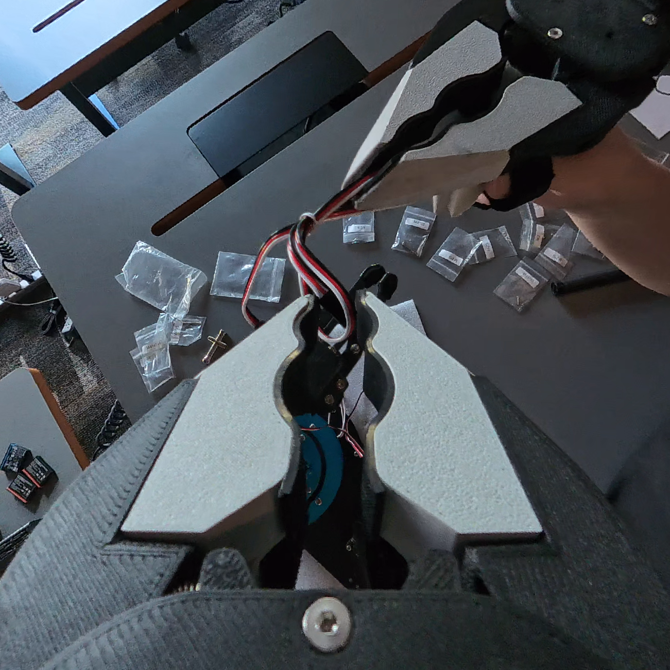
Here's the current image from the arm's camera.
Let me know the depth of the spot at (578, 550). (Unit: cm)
Roughly 6.1 cm.
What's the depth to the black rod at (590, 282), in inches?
Somewhere near 19.2 in.
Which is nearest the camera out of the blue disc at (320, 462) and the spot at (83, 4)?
The closer one is the blue disc at (320, 462).
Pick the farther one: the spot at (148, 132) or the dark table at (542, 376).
Looks like the spot at (148, 132).
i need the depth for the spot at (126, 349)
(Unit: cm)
Roughly 53.8 cm.
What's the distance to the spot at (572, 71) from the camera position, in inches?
Roughly 7.0 in from the viewpoint.
